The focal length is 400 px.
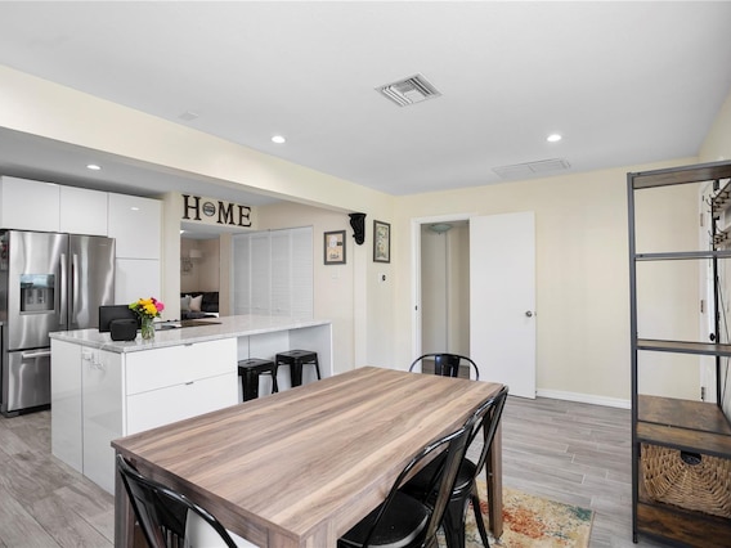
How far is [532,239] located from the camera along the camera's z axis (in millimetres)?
4247

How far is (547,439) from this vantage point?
315cm

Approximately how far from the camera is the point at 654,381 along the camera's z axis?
3.69 metres

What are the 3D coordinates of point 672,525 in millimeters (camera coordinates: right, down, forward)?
(1509, 1235, 1885)

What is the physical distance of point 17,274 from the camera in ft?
13.5

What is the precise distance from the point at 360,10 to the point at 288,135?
1.57 m

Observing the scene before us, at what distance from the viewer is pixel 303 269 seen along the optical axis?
5633 millimetres

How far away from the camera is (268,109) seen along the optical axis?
8.77 ft

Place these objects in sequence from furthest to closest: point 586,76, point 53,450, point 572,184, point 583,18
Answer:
point 572,184 > point 53,450 > point 586,76 > point 583,18

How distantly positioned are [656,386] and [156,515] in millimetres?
4251

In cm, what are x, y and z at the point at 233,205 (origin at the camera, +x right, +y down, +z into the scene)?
(-192, -101, 593)

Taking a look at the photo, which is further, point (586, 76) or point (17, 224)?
point (17, 224)

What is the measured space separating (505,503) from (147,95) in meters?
3.23

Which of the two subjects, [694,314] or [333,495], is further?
[694,314]

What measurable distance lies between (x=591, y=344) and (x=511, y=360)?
825mm

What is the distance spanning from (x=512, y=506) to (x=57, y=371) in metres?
3.20

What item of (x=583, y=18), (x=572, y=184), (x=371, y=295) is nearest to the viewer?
(x=583, y=18)

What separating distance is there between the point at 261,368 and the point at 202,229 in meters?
3.51

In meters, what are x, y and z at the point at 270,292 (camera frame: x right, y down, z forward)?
(-1.40, 0.28, 6.00)

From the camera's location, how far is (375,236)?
5.00 metres

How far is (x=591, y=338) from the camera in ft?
13.2

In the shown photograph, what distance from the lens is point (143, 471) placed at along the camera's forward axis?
1261 mm

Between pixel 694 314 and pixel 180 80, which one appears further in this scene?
pixel 694 314
